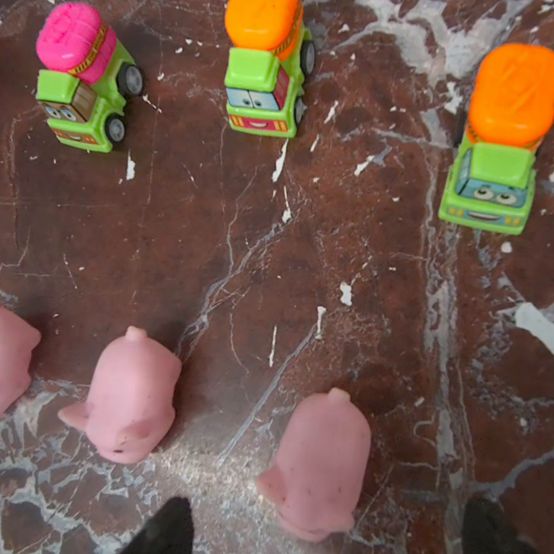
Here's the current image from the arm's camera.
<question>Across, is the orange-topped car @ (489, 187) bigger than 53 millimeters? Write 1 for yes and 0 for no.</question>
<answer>0</answer>
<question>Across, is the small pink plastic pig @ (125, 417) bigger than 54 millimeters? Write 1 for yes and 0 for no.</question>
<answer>0</answer>
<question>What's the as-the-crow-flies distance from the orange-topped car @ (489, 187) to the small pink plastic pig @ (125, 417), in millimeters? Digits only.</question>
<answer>147</answer>
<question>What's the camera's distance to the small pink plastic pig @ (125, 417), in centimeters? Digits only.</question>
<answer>14.7</answer>
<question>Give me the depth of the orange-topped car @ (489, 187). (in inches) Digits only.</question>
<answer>5.1</answer>
